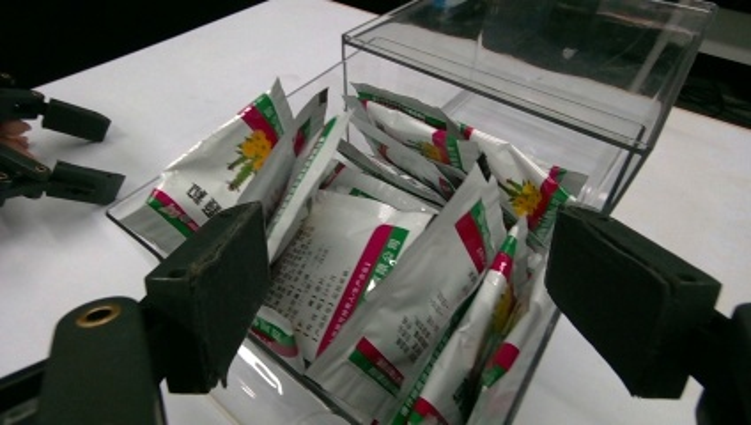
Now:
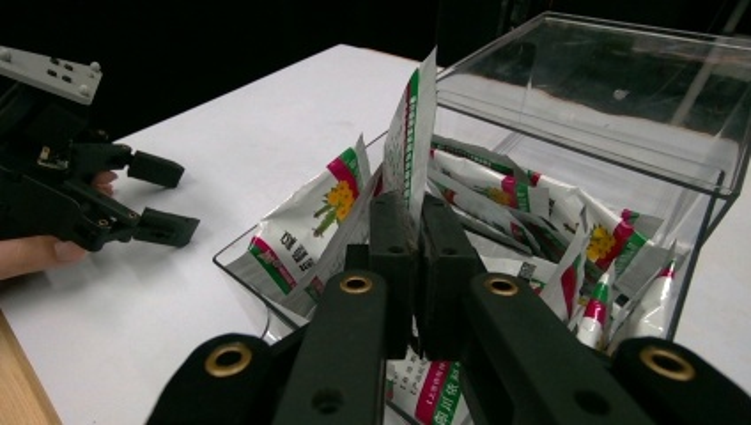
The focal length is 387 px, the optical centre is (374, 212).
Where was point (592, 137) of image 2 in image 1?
[540, 96]
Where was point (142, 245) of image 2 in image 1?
[61, 202]
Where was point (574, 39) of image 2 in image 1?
out of view
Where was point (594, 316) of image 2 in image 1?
[499, 269]
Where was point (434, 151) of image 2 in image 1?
[367, 102]
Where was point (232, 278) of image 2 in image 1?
[126, 233]
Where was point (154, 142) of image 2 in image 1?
[80, 92]
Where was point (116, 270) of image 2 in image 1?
[30, 229]
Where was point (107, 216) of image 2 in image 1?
[9, 170]
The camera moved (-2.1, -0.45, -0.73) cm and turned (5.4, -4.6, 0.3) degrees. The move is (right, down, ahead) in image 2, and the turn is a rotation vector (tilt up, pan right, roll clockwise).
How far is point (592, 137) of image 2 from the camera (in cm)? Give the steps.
In image 1: (540, 96)
Lens distortion: small
Without the rotation = (540, 96) rotated by (-5.4, 4.6, -0.3) degrees = (573, 130)
Disparity in x = 573 − 592 = -19 px
Pixels from centre = 573 − 374 = 199 px
Depth = (focal length × move right − pixels from centre × move ahead) / disparity = (387 × (-2.1) − 199 × (-0.73)) / (-19) = (-812.7 − (-145.27)) / (-19) = -667.43 / (-19) = 35.1 cm
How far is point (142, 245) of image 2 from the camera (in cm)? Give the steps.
In image 1: (61, 202)
Lens distortion: small
Without the rotation = (61, 202) rotated by (-5.4, 4.6, -0.3) degrees = (109, 240)
Disparity in x = 109 − 142 = -33 px
Pixels from centre = 109 − 374 = -265 px
Depth = (focal length × move right − pixels from centre × move ahead) / disparity = (387 × (-2.1) − (-265) × (-0.73)) / (-33) = (-812.7 − 193.45) / (-33) = -1006.15 / (-33) = 30.5 cm
